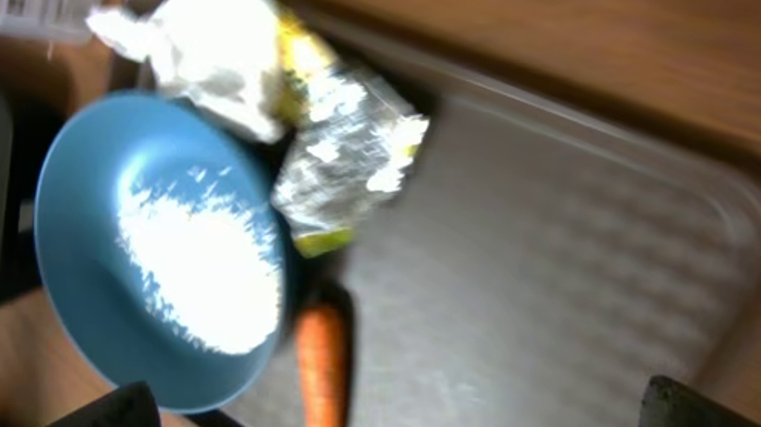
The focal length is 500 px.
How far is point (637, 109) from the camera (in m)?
0.240
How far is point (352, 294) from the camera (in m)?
0.313
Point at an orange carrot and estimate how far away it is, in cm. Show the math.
Position in the image: (322, 343)
Endpoints: (304, 402), (345, 397)
Apparent size = sqrt((345 - 304)^2 + (402 - 397)^2) = 41 px
Physical size: about 2.6 cm
Depth = focal length * physical size / apparent size = 500 * 2.6 / 41 = 31.7 cm
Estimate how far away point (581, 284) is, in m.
0.262
